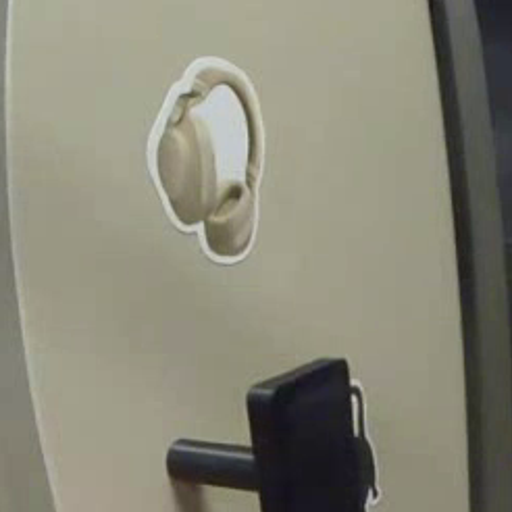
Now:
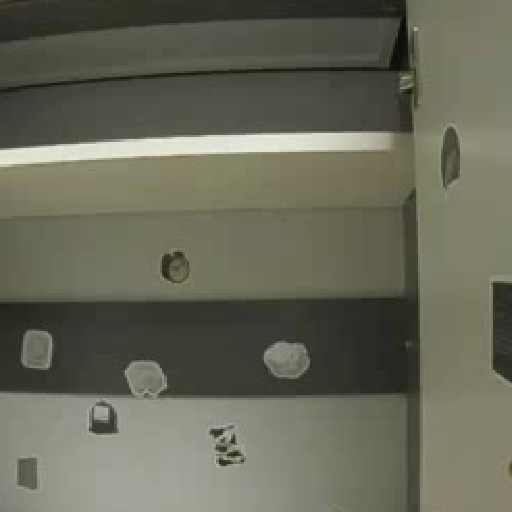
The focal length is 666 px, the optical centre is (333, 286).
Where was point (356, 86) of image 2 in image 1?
out of view
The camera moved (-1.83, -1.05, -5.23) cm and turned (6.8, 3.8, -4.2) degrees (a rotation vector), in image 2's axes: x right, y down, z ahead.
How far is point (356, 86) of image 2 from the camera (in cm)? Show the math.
Same point in image 1: out of view, so can't triangulate
Estimated depth ~ 33.3 cm
